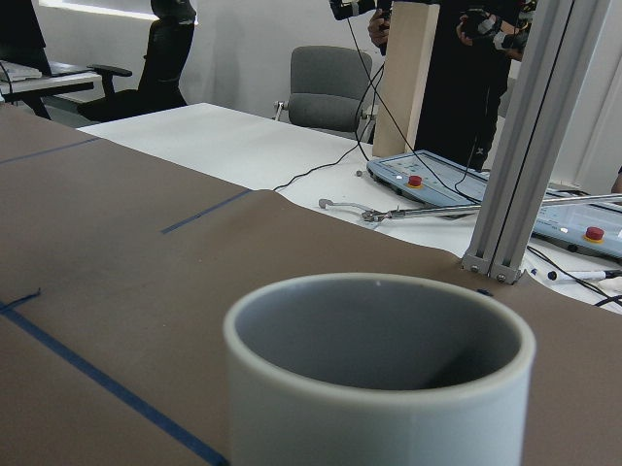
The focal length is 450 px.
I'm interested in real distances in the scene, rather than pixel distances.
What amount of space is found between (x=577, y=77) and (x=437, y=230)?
47.9cm

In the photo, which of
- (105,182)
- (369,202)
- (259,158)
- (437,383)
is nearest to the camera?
(437,383)

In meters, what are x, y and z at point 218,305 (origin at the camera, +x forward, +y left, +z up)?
(0.488, 0.102, -0.080)

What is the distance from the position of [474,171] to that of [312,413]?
3.541 ft

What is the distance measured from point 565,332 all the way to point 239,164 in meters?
0.841

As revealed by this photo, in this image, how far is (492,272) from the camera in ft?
1.809

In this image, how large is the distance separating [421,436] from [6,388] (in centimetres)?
40.4

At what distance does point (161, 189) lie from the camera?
2.423 feet

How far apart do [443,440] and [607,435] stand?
1.244 feet

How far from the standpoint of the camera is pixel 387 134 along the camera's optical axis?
1217 millimetres

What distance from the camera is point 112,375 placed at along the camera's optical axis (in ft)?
1.294

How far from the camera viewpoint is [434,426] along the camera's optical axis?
95 millimetres

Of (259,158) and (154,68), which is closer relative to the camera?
(259,158)

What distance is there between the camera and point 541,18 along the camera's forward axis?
16.78 inches

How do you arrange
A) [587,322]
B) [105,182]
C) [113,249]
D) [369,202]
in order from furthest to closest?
[369,202] → [105,182] → [113,249] → [587,322]

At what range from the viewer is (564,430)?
1.233ft

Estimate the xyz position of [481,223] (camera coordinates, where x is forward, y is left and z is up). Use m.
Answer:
(0.536, -0.202, 0.009)

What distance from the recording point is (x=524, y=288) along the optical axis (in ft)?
1.775

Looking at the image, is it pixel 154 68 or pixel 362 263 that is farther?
pixel 154 68

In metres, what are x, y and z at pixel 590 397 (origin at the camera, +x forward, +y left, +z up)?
(0.410, -0.255, -0.153)

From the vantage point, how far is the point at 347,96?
2.348 m

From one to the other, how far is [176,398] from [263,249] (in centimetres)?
25.5

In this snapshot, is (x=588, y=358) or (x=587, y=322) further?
(x=587, y=322)
